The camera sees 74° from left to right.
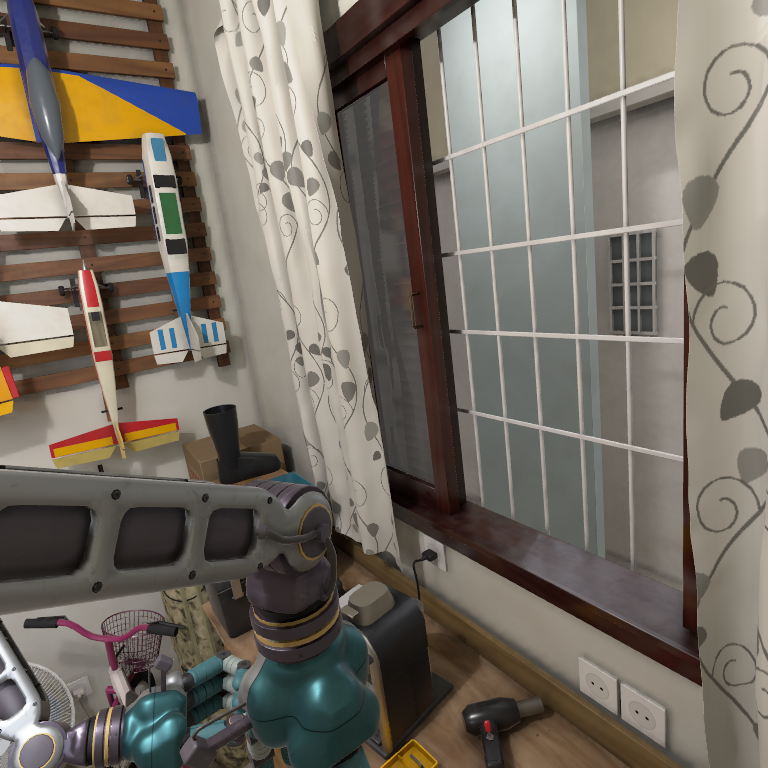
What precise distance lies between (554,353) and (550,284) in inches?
11.91

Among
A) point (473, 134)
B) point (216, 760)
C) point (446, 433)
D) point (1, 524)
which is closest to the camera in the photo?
point (1, 524)

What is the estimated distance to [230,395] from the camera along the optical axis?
2200mm

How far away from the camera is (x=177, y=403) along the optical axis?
2077mm

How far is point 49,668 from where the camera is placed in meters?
1.919

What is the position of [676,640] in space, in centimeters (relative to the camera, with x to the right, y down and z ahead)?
(48.2, 42.3, 83.6)

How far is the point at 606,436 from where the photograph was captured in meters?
2.706

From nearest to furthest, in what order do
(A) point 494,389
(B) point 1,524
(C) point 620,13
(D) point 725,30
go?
1. (B) point 1,524
2. (D) point 725,30
3. (C) point 620,13
4. (A) point 494,389

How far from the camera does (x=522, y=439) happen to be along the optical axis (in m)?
2.523

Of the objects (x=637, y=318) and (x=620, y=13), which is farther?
(x=637, y=318)

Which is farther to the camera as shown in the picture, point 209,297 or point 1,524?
point 209,297

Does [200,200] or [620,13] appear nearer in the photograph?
[620,13]

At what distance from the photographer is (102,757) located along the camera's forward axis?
31.23 inches

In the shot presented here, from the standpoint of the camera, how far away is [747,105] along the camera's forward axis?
1.829ft

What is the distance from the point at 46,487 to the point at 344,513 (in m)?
1.388

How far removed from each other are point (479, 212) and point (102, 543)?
7.828 ft

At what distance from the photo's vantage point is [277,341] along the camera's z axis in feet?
6.355

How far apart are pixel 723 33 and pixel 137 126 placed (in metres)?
1.828

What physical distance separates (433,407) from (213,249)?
1.312 meters

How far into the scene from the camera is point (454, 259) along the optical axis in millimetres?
3319

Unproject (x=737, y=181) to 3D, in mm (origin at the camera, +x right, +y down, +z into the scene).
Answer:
(404, -231, 579)

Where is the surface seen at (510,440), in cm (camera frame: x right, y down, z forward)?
(64.7, 28.9, 259.3)

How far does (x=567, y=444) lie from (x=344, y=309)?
1.448m
